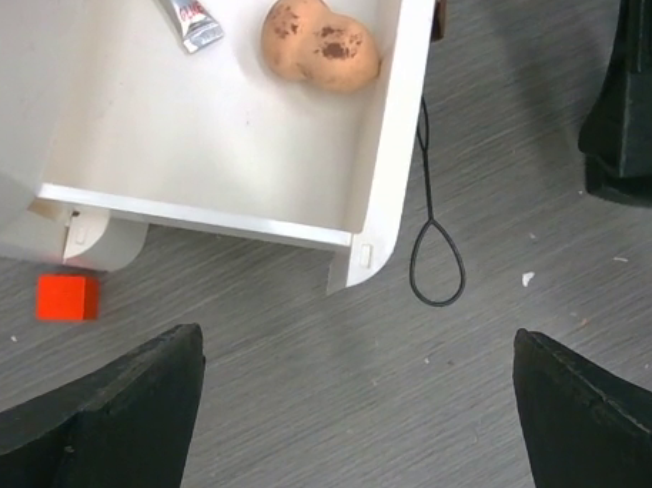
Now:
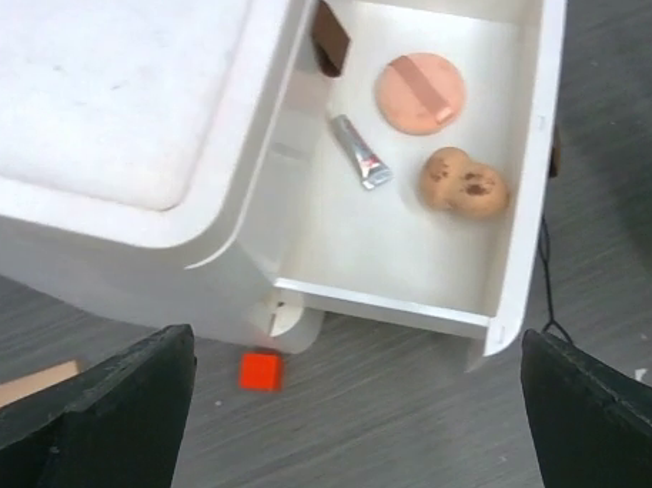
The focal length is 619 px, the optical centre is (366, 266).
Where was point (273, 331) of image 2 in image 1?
[67, 251]
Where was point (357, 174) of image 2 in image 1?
[174, 31]
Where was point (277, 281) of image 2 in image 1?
[45, 191]
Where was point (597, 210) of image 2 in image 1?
[484, 85]
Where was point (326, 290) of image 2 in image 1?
[128, 202]
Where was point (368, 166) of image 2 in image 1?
[189, 18]
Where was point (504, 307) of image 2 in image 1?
[372, 219]
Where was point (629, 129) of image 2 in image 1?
out of view
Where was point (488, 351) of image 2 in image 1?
[352, 279]
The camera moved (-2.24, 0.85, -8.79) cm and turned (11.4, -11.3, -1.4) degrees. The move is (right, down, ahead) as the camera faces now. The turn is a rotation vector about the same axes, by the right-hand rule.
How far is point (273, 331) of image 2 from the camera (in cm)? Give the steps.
Same point in image 1: (67, 251)
Lens distortion: small
With the camera's turn undone = (67, 251) rotated by (-11.4, 11.3, 1.4) degrees = (202, 367)
Disparity in x = 202 - 273 = -71 px
Pixels from centre = 202 - 366 = -164 px
Depth = (focal length * move right - pixels from centre * move ahead) / disparity = (619 * (-2.24) - (-164) * (-8.79)) / (-71) = (-1386.56 - 1441.56) / (-71) = -2828.12 / (-71) = 39.8 cm
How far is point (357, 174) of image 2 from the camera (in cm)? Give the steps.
Same point in image 1: (174, 31)
Lens distortion: small
With the camera's turn undone = (174, 31) rotated by (-11.4, 11.3, 1.4) degrees = (312, 167)
Disparity in x = 312 - 357 = -45 px
Pixels from centre = 312 - 366 = -54 px
Depth = (focal length * move right - pixels from centre * move ahead) / disparity = (619 * (-2.24) - (-54) * (-8.79)) / (-45) = (-1386.56 - 474.66) / (-45) = -1861.22 / (-45) = 41.4 cm
